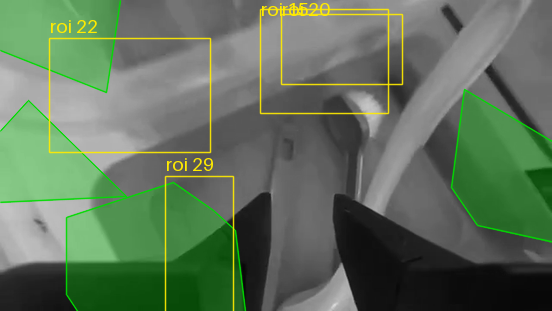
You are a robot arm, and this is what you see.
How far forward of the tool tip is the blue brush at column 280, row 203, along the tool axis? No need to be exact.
0.09 m.

